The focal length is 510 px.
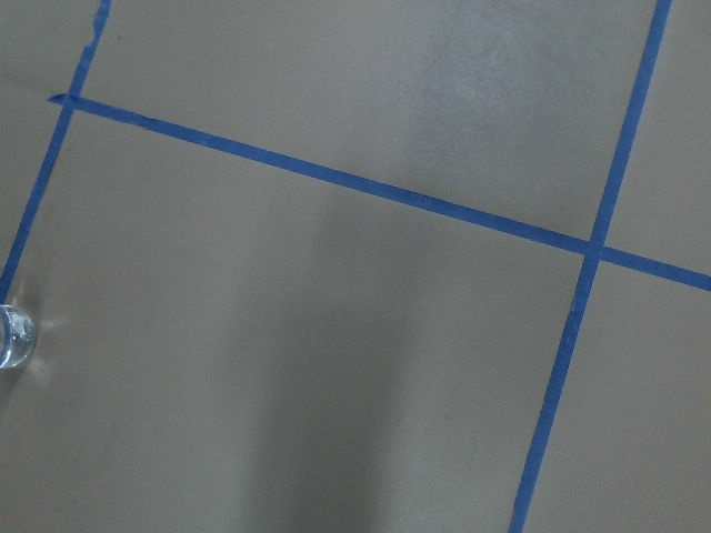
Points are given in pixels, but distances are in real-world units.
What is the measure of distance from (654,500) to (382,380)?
19.5 cm

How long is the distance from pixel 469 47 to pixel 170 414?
343mm

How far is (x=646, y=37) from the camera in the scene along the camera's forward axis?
0.365 m

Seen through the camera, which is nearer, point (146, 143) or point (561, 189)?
point (561, 189)

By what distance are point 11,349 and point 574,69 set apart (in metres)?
0.445

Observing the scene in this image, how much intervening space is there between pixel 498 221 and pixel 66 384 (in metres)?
0.335

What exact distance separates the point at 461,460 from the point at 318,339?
0.420 ft

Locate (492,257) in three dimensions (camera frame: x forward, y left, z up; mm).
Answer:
(360, -95, 6)

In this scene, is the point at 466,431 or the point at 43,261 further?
the point at 43,261

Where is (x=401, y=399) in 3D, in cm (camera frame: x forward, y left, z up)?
(35.7, -3.1, -9.3)

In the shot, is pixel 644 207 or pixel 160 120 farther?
pixel 160 120

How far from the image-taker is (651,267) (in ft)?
1.149

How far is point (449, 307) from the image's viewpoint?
359mm

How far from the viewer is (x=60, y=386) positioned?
376 mm

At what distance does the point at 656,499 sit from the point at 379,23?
1.254 ft

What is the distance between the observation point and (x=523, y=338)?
0.354m

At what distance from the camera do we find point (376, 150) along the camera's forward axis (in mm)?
373

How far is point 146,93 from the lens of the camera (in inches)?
15.39

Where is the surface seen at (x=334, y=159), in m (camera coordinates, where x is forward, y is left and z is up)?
(0.375, 0.016, 0.077)

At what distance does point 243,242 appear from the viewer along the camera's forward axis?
37.5 centimetres

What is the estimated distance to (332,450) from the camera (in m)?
0.357
